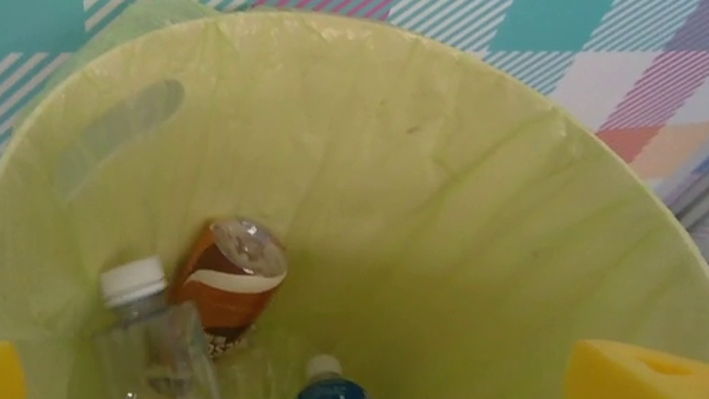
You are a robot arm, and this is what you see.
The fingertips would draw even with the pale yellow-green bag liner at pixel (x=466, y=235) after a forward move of 20 centimeters.
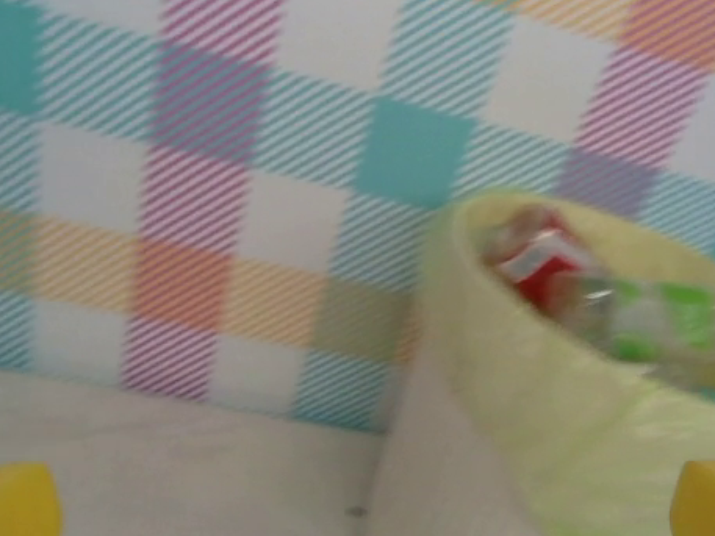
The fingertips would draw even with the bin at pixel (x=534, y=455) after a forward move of 19 centimeters.
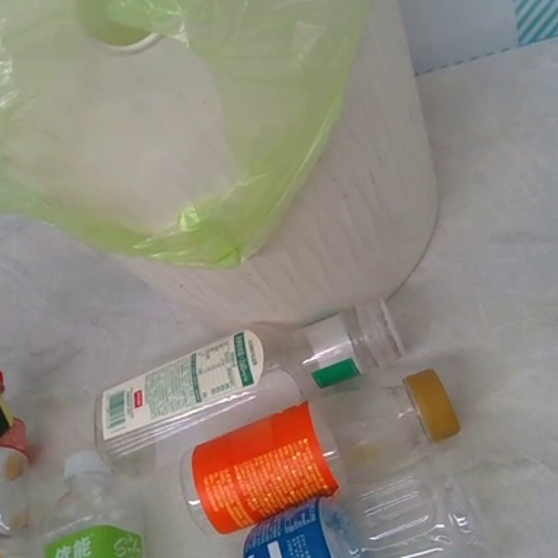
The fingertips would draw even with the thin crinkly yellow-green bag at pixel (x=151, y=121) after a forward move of 17 centimeters.
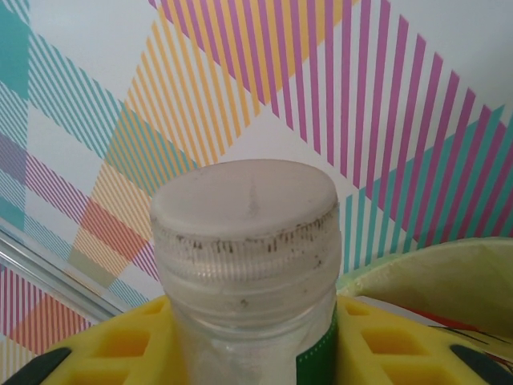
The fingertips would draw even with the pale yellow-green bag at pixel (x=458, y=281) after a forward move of 7 centimeters.
